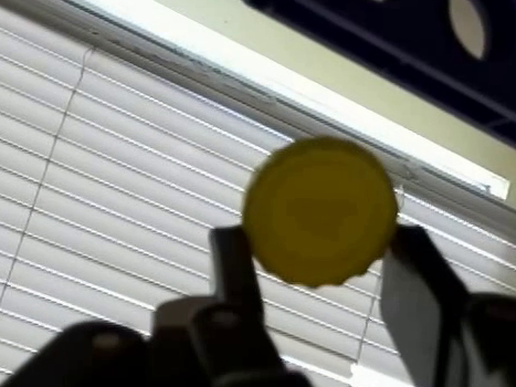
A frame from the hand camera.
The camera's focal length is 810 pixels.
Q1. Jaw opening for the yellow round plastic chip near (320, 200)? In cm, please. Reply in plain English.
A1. The yellow round plastic chip near (320, 200) is roughly 3.0 centimeters across.

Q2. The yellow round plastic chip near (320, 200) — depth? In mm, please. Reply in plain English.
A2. The camera is separated from the yellow round plastic chip near (320, 200) by 159 millimeters.

